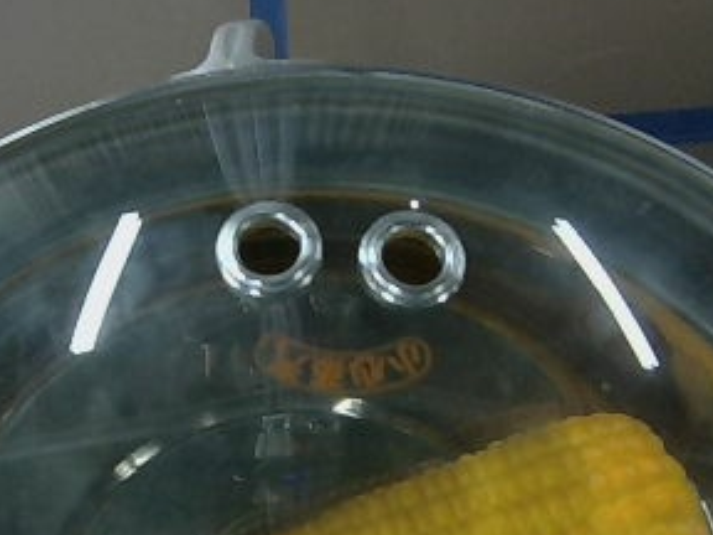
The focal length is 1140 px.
The distance between the lens and pixel (238, 219) is 9.2 inches.
Comparing pixel (256, 115) with pixel (139, 511), the nearer to the camera is pixel (256, 115).
Out of pixel (169, 199) and pixel (117, 518), closest to the camera is pixel (169, 199).
Out of pixel (370, 26) and pixel (38, 506), closest to the camera is pixel (38, 506).
Straight-line distance, pixel (139, 511) to pixel (256, 115): 4.1 inches.
